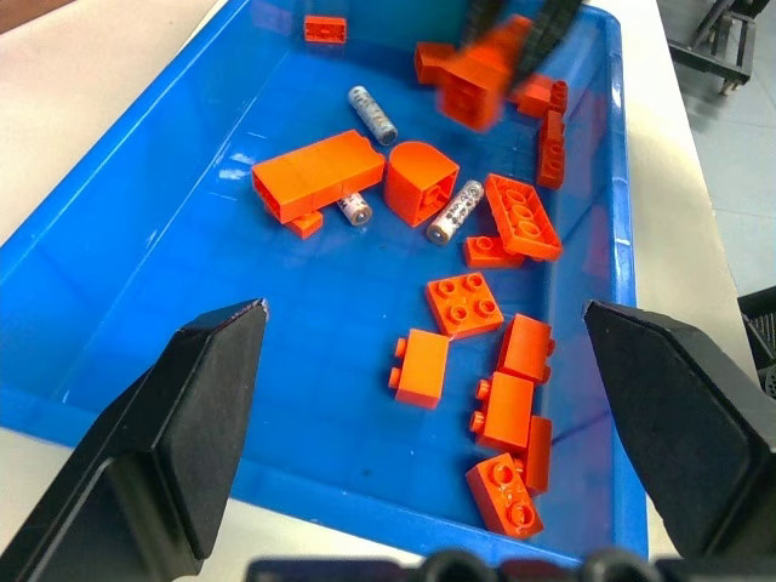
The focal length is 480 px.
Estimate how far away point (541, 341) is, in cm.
21.6
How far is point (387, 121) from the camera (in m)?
0.286
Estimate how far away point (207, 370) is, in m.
0.070
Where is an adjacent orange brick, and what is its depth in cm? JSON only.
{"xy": [462, 302], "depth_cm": 22.8}
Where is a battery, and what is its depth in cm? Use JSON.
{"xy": [449, 221], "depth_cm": 24.9}
